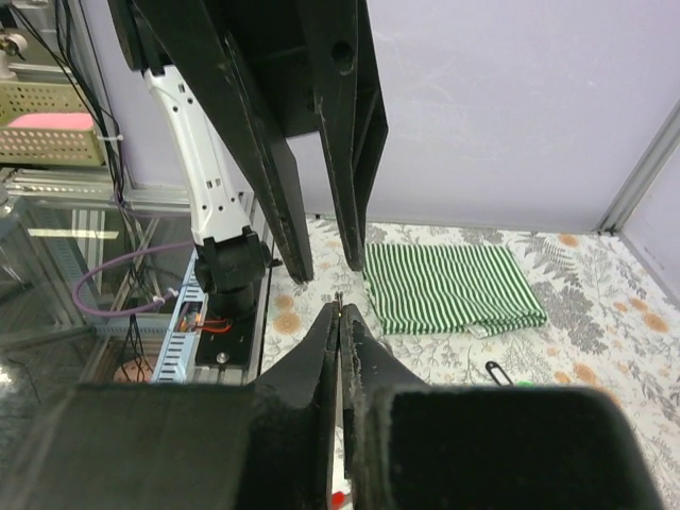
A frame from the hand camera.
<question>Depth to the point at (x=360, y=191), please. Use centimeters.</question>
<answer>Roughly 18.6 centimeters.</answer>
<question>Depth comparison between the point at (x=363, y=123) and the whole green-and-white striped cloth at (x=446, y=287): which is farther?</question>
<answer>The whole green-and-white striped cloth at (x=446, y=287) is the farther one.</answer>
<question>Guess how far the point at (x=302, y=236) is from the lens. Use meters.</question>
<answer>The depth is 0.175 meters.</answer>
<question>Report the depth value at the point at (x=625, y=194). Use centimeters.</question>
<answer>Estimated at 85.7 centimeters.</answer>
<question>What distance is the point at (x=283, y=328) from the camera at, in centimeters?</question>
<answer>Roughly 59.7 centimeters.</answer>
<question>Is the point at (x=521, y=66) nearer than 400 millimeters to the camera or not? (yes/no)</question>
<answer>no</answer>
